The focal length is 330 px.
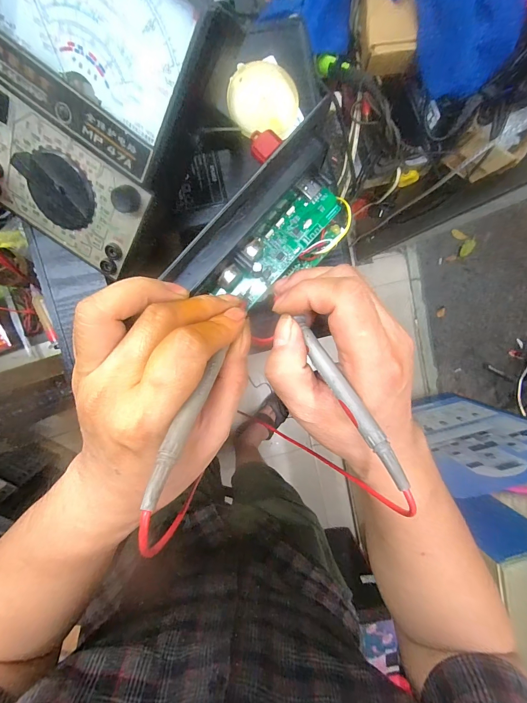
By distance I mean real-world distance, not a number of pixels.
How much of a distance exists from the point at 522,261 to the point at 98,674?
225.6 cm

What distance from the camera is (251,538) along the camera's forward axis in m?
0.551

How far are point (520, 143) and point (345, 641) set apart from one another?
2.523ft

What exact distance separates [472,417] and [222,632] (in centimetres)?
116.0

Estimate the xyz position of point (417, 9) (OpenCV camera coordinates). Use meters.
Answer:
(0.187, -0.415, 0.395)

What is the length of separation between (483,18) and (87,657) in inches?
30.23

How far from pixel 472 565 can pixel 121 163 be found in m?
0.389

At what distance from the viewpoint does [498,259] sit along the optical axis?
171.7 cm

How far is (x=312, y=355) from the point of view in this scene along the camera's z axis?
185mm

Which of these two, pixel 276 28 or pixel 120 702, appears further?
pixel 276 28

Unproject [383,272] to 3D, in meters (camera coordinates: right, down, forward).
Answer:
(0.544, -0.359, 1.477)

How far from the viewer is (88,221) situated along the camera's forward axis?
0.216 metres

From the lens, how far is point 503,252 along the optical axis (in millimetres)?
1715

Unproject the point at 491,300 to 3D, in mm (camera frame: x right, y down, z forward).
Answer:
(1219, -273, 1744)

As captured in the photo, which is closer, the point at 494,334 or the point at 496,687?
the point at 496,687

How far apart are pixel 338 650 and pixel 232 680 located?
0.116 m

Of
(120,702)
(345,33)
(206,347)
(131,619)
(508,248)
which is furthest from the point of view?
(508,248)

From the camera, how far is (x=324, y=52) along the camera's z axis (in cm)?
44.8

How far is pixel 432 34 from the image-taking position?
402mm

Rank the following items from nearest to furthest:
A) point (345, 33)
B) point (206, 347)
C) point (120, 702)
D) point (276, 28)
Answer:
point (206, 347), point (120, 702), point (276, 28), point (345, 33)

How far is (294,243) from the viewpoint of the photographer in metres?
0.224

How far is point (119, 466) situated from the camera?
6.44 inches

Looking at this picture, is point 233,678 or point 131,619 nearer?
point 233,678
